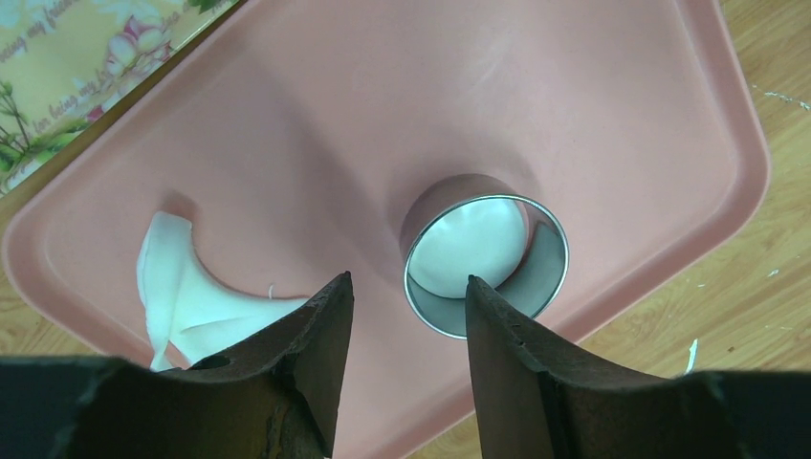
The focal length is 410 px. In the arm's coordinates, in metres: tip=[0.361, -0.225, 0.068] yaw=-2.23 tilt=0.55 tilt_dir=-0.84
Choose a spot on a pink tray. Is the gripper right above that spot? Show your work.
Pink tray: pixel (339, 100)
Where the gripper would land: (401, 250)
Error right in the image ≈ -0.025 m
Error up in the image ≈ 0.060 m
Image right, in the arm's axes = (cos(yaw), sin(yaw)) = (cos(-2.23), sin(-2.23)) = (-0.612, -0.790)
Image up, in the arm's axes = (-sin(yaw), cos(yaw)) = (0.790, -0.612)
Move = error right × image right + error up × image up = -0.025 × (-0.612, -0.790) + 0.060 × (0.790, -0.612) = (0.063, -0.017) m
Target = tip + move = (0.361, -0.225) + (0.063, -0.017) = (0.424, -0.242) m
Length of the move = √(0.063² + (-0.017)²) = 0.065 m
Lined up (within 0.02 m)? 0.065 ≥ 0.02, so no
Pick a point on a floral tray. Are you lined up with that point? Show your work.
Floral tray: pixel (82, 47)
Where the gripper would land: (401, 250)
Error right in the image ≈ -0.120 m
Error up in the image ≈ 0.079 m
Image right, in the arm's axes = (cos(yaw), sin(yaw)) = (cos(-2.23), sin(-2.23)) = (-0.612, -0.790)
Image up, in the arm's axes = (-sin(yaw), cos(yaw)) = (0.790, -0.612)
Move = error right × image right + error up × image up = -0.120 × (-0.612, -0.790) + 0.079 × (0.790, -0.612) = (0.136, 0.046) m
Target = tip + move = (0.361, -0.225) + (0.136, 0.046) = (0.497, -0.179) m
Length of the move = √(0.136² + 0.046²) = 0.144 m
Lined up (within 0.02 m)? 0.144 ≥ 0.02, so no
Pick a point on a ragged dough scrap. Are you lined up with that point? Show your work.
Ragged dough scrap: pixel (204, 316)
Where the gripper would land: (401, 250)
Error right in the image ≈ -0.092 m
Error up in the image ≈ -0.037 m
Image right, in the arm's axes = (cos(yaw), sin(yaw)) = (cos(-2.23), sin(-2.23)) = (-0.612, -0.790)
Image up, in the arm's axes = (-sin(yaw), cos(yaw)) = (0.790, -0.612)
Move = error right × image right + error up × image up = -0.092 × (-0.612, -0.790) + (-0.037) × (0.790, -0.612) = (0.027, 0.095) m
Target = tip + move = (0.361, -0.225) + (0.027, 0.095) = (0.388, -0.130) m
Length of the move = √(0.027² + 0.095²) = 0.099 m
Lined up (within 0.02 m)? 0.099 ≥ 0.02, so no
